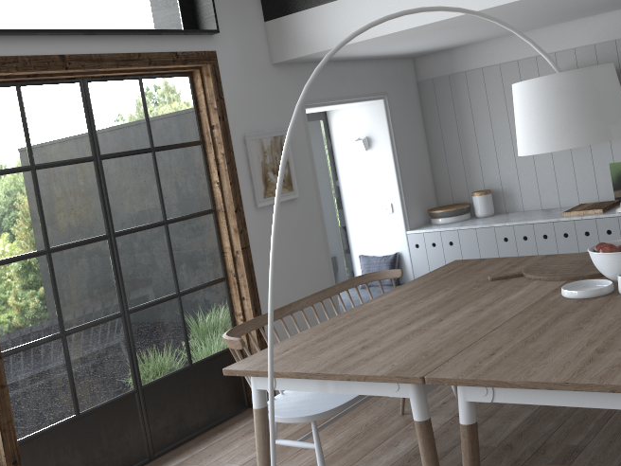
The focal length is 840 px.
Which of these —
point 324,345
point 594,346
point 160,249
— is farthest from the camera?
point 160,249

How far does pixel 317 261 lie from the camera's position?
5.80 m

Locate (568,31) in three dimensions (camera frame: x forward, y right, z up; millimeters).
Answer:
(6220, 1945, 1517)

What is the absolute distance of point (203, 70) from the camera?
5122 mm

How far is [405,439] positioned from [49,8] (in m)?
2.92

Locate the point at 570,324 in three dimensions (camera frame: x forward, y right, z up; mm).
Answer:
(3157, 971, -338)

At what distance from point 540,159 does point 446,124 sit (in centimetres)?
86

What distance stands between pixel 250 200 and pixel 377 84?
1832 millimetres

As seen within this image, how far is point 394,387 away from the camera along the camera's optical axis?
300 centimetres

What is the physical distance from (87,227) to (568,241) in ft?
11.0

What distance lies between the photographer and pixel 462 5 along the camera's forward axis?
4.66 meters

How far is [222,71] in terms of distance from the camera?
17.0 feet

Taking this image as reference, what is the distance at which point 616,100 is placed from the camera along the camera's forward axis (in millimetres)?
3146

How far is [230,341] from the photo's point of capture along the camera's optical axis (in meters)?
3.68

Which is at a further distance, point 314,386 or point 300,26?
point 300,26

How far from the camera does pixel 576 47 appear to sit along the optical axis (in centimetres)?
621

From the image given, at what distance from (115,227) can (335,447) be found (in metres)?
1.67

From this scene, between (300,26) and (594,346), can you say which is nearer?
(594,346)

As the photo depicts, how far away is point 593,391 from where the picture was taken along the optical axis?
8.17ft

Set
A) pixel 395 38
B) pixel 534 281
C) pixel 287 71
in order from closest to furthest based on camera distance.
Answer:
1. pixel 534 281
2. pixel 395 38
3. pixel 287 71

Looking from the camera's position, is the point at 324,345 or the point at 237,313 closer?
the point at 324,345

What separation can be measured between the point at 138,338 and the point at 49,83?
4.85ft

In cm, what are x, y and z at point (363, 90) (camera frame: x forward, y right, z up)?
(641, 41, 110)
